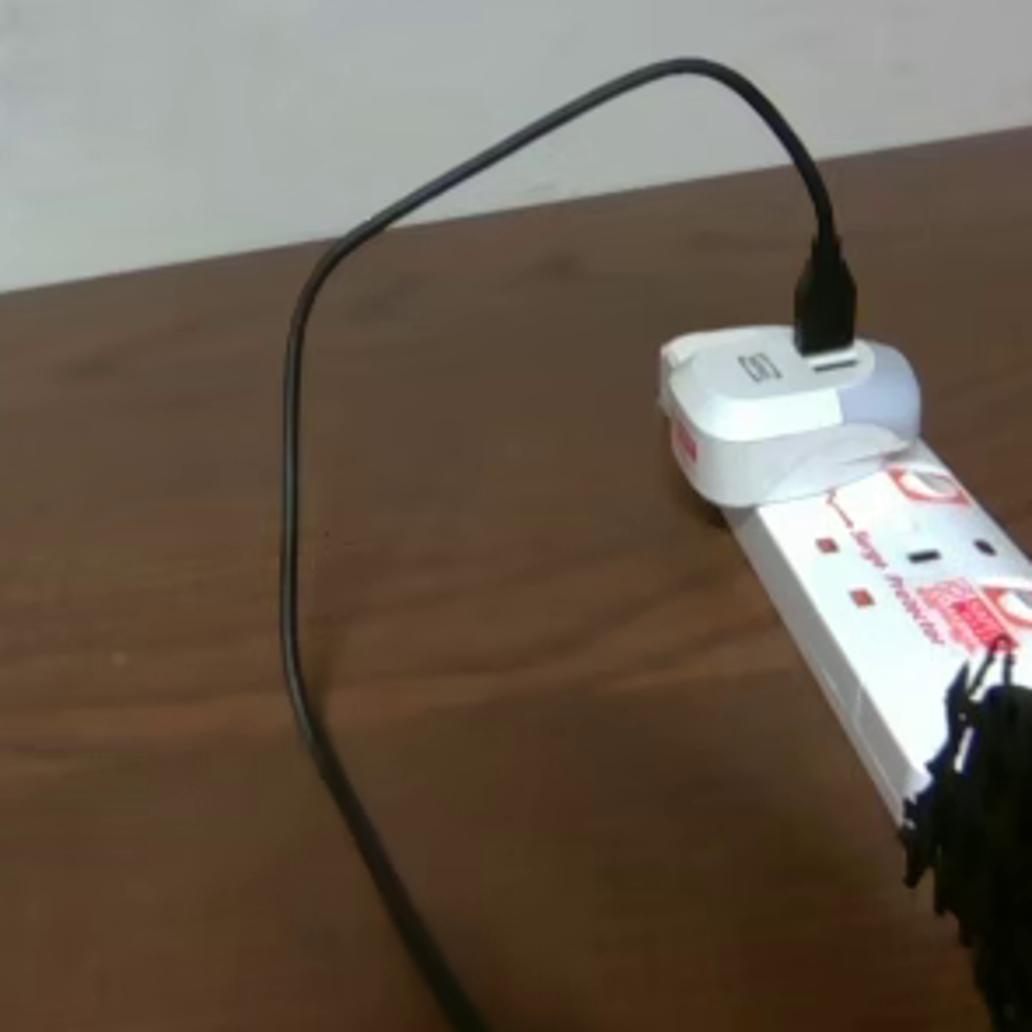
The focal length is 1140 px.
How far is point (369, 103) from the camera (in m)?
0.589
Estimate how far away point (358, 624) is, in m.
0.359
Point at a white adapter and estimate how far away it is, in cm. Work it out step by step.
Position in the image: (785, 421)
Opposite edges: (675, 424), (918, 399)
Apparent size = √((918 - 675)² + (424 - 399)²) = 244 px
True size ≈ 7.4 cm
Distance from the camera = focal length × true size / apparent size = 1140 × 7.4 / 244 = 34.6 cm
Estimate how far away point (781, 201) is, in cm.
57.3
